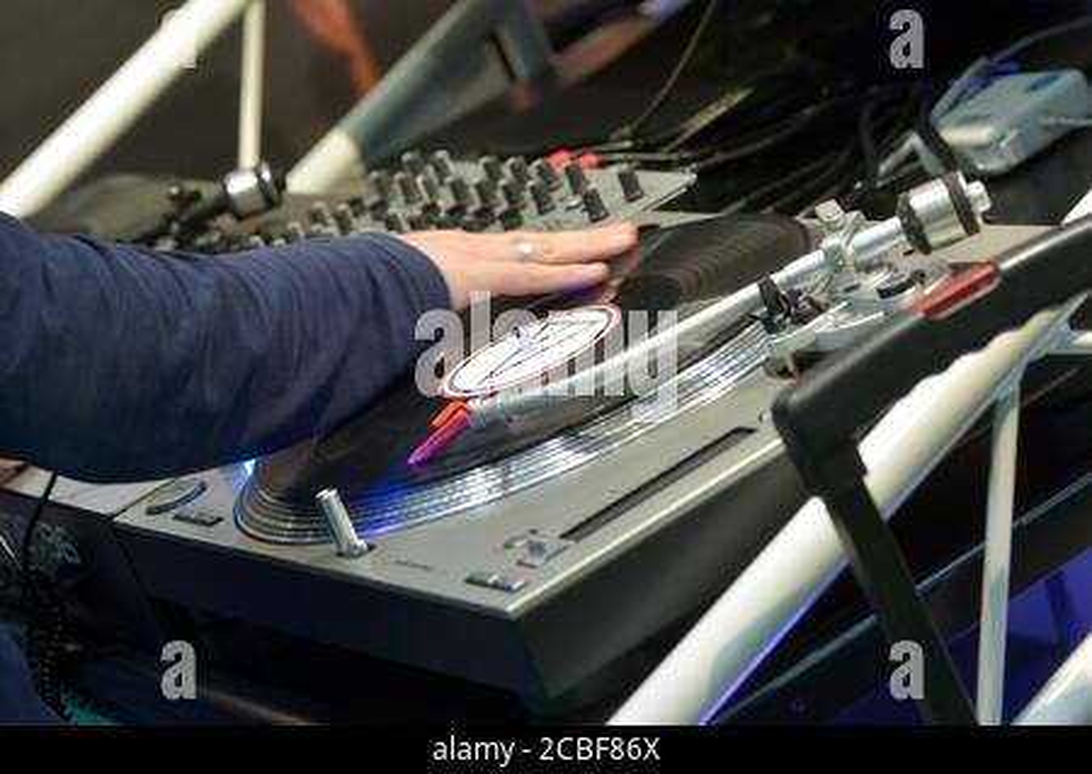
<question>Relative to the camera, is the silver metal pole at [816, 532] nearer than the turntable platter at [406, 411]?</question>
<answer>Yes</answer>
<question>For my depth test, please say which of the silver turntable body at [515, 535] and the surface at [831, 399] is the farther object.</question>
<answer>The silver turntable body at [515, 535]</answer>
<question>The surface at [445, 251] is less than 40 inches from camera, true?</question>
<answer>No</answer>
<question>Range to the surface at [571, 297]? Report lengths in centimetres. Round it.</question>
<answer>136 centimetres</answer>
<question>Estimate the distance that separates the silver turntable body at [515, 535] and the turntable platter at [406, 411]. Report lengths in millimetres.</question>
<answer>167 millimetres</answer>
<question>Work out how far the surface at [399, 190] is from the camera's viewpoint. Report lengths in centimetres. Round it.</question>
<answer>171 centimetres</answer>
